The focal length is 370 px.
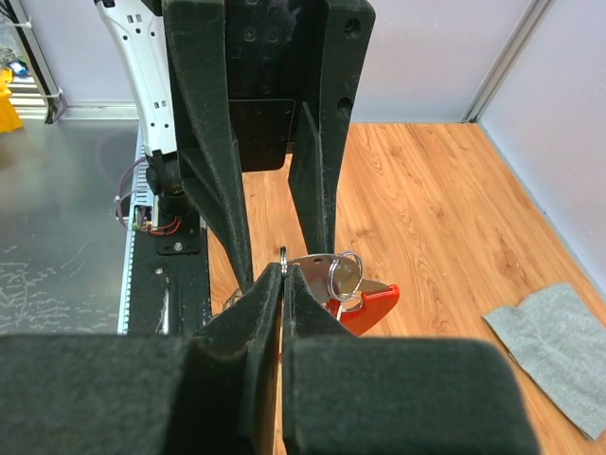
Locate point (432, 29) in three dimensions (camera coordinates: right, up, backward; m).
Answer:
(0.290, 0.429, -0.802)

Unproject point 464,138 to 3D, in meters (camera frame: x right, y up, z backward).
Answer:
(0.413, 0.217, -0.922)

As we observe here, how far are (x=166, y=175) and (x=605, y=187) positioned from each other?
789 mm

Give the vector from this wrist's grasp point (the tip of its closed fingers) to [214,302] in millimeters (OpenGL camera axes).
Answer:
(-125, -99, -415)

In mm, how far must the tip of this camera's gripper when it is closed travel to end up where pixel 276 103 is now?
86

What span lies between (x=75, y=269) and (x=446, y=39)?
2.873ft

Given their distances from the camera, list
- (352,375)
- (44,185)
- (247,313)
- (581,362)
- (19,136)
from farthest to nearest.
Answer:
(19,136) → (44,185) → (581,362) → (247,313) → (352,375)

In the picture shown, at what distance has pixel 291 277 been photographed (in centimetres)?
12.7

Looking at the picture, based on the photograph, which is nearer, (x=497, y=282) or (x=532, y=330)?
(x=532, y=330)

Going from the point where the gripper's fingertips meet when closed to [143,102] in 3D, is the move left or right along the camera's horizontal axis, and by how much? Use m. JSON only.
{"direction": "left", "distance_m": 0.203}

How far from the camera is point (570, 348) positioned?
584 millimetres

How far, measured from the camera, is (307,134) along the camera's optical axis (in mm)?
178

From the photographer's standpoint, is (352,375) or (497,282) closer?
(352,375)

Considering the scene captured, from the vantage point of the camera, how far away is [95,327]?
51.4cm

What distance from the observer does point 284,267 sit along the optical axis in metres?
0.144

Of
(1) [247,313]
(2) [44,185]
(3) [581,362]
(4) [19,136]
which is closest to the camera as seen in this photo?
(1) [247,313]

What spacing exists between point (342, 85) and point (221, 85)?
2.09 inches

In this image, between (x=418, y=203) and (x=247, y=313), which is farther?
(x=418, y=203)

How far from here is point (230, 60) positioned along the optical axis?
15.7 centimetres

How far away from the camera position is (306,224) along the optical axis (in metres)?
0.191

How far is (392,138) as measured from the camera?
87.8 cm

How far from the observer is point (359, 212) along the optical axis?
721mm

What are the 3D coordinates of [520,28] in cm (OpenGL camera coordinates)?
(50.0, 44.5, -82.7)

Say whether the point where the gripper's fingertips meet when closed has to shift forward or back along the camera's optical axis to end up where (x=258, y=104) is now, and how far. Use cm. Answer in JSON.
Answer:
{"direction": "forward", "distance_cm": 3.1}

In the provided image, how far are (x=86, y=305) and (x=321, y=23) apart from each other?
0.534m

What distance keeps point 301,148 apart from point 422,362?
16.5cm

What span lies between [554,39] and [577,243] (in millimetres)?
431
